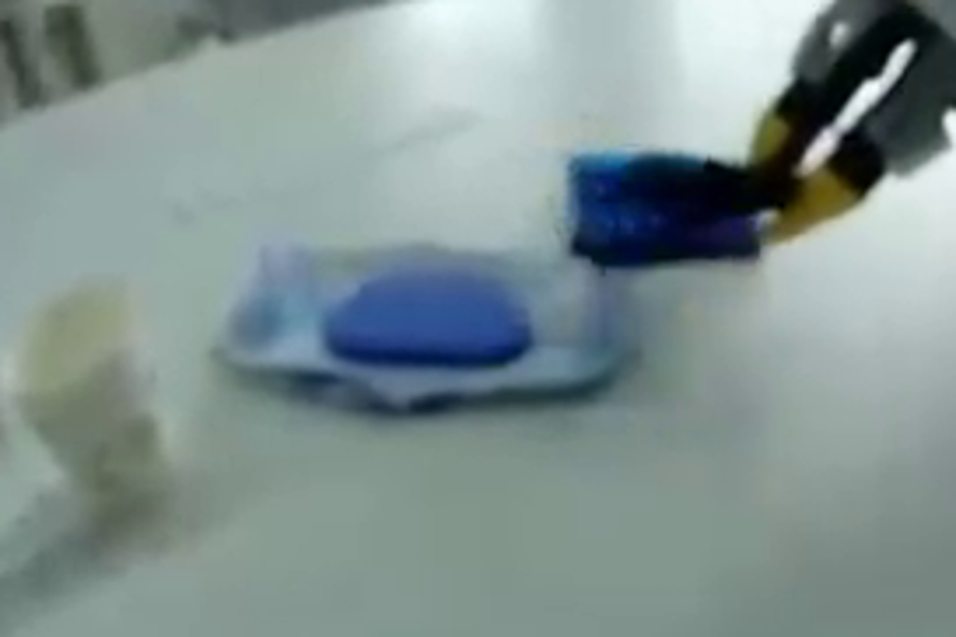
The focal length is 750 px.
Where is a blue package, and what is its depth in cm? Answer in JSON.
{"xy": [442, 327], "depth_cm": 38.2}
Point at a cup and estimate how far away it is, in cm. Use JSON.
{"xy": [78, 365], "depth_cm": 27.5}
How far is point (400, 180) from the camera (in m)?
0.56
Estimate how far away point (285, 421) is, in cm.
35.5
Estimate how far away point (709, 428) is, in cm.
33.0
